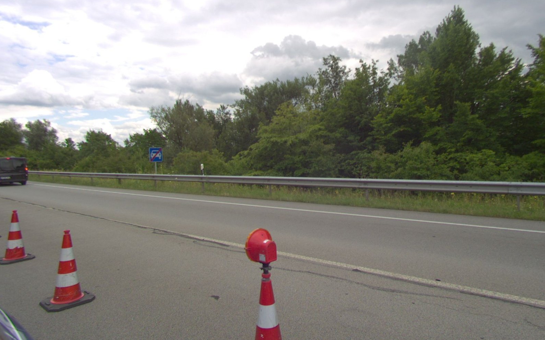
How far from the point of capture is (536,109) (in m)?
13.0

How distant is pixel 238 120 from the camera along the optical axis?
65823 mm

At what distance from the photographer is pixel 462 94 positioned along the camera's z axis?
59.5 feet

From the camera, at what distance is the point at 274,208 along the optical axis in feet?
34.5

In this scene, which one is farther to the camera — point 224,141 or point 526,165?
point 224,141

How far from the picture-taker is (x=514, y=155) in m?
14.8

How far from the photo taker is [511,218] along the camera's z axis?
7664 mm

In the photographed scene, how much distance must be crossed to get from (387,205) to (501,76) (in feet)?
29.9

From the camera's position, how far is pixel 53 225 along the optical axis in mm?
8678

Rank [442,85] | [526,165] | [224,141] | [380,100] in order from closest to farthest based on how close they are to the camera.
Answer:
[526,165]
[442,85]
[380,100]
[224,141]

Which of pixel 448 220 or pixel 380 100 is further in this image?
pixel 380 100

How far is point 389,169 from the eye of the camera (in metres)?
14.0

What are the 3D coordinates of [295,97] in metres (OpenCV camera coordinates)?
(5.28, -15.96, 77.05)

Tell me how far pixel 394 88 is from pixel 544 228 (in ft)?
43.1

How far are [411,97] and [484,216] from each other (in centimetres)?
794

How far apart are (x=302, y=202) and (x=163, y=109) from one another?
126 feet

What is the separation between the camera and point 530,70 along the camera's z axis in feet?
43.9

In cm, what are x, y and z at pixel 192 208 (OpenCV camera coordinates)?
(-254, 118, 1110)

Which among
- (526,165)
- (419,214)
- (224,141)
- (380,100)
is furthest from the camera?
(224,141)

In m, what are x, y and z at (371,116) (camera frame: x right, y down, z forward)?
(5.49, -2.90, 18.64)

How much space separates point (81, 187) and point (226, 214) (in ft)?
54.4

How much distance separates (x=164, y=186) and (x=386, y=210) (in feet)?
39.2

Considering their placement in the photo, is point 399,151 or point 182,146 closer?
point 399,151
